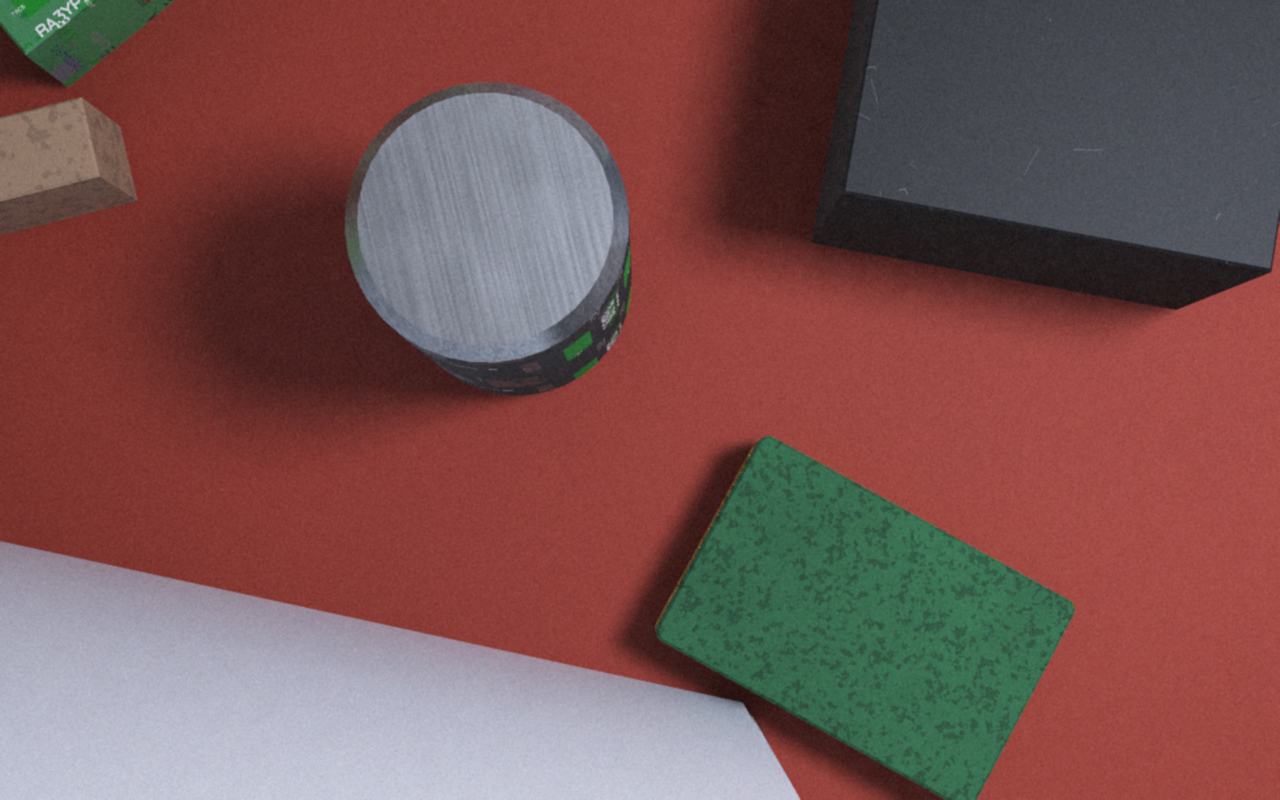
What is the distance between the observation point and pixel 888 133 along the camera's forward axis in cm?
42.6

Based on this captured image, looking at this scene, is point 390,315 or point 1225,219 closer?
point 390,315

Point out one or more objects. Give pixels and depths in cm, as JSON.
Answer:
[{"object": "can", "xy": [494, 236], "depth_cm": 39.1}]

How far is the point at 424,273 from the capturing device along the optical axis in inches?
15.36

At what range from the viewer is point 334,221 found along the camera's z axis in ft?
1.650

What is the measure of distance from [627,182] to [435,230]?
12.6 cm

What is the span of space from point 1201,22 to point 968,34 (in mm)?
66

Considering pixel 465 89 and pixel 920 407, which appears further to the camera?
pixel 920 407

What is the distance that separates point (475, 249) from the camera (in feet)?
1.282

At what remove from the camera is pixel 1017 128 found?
427 mm

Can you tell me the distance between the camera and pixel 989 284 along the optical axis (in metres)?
0.501

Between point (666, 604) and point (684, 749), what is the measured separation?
0.434ft

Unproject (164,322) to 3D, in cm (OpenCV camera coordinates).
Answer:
(-15.6, -2.5, 50.0)

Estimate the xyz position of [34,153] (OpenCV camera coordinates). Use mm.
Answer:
(-186, -76, 467)

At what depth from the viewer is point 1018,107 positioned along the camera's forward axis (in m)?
0.427

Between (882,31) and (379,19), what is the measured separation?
0.176 metres

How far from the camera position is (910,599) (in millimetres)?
469

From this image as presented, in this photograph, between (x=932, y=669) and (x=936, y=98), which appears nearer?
(x=936, y=98)
